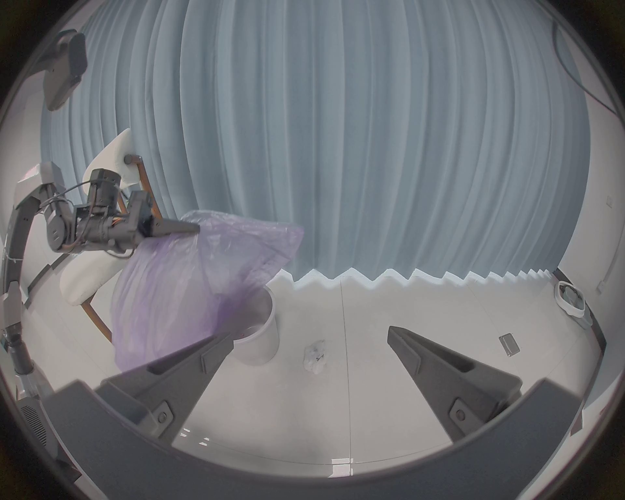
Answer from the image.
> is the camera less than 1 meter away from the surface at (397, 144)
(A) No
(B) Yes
B
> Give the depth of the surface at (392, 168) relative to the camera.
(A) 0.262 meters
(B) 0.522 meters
B
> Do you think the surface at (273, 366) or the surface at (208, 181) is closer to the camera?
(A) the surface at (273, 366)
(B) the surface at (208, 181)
A
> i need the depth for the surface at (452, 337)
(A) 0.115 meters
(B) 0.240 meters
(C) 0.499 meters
C
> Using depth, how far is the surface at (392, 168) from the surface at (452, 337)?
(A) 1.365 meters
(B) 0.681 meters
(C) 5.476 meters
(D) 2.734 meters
B
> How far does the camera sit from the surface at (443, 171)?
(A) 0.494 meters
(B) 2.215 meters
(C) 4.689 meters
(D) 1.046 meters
A
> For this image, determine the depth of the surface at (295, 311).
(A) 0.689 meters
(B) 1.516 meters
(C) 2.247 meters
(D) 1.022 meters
A
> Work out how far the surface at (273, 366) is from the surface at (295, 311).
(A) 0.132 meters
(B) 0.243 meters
B
